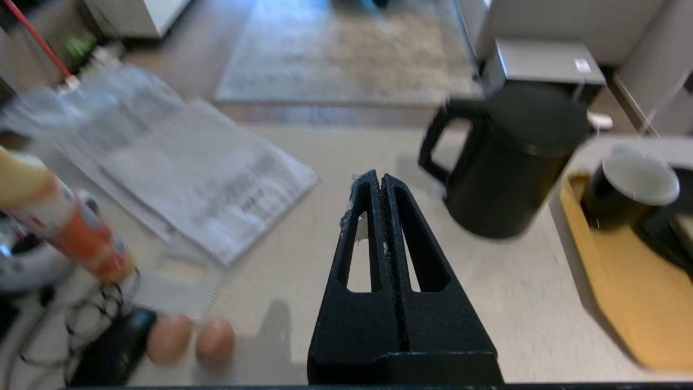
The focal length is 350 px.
### Moving a pointer leftward across the image, is the egg at pixel (x=171, y=329) reached after the mug?
Yes

### To push the mug toward the kettle handle, which side of the mug does my hand go on, right or left, from the camera's view?
Right

### If I'm looking into the lens and want the kettle handle moved next to the egg at pixel (x=171, y=329), do I move it to my right or left?
Right

### Two boxes are each made to snugly fit one item, the mug or the egg at pixel (x=171, y=329). Which box is made for the mug, the bigger box or the smaller box?
The bigger box

### Which of the egg at pixel (x=171, y=329) or the mug would leave less free room in a box after being packed?
The mug

